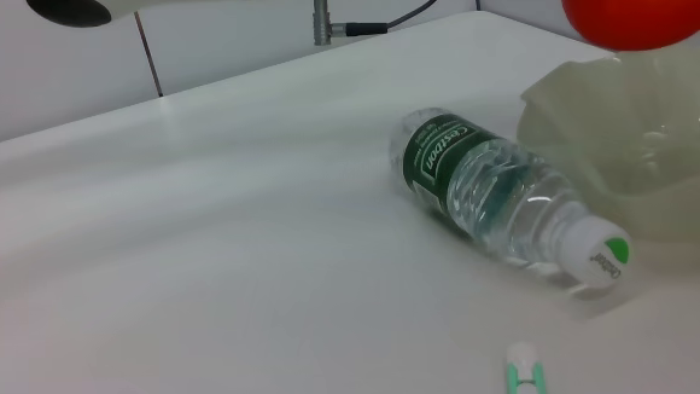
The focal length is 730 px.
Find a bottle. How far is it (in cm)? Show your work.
Location: (497, 193)
Edges: (481, 245), (537, 156)
Size in the image = √((537 − 481)² + (245 − 156)²) = 105 px
Real size ≈ 5.8 cm
Depth = focal length × real size / size in the image = 730 × 5.8 / 105 = 40.3 cm
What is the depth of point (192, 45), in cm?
82.1
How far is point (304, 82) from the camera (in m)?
0.767
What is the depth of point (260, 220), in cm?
51.0
